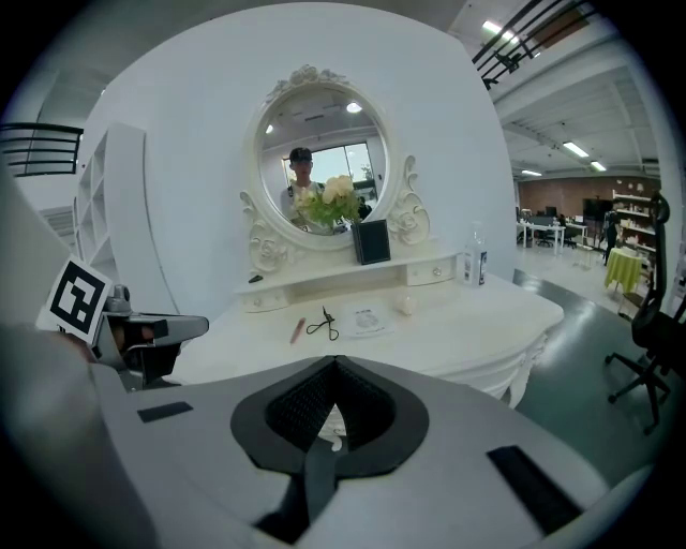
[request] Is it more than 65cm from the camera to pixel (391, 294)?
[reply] No.
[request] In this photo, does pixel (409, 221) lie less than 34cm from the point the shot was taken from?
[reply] No.
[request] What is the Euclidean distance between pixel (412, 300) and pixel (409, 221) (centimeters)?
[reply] 30.1cm.
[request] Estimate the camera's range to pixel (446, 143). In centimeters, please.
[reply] 43.9cm.
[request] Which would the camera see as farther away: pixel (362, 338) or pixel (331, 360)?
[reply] Pixel (362, 338).
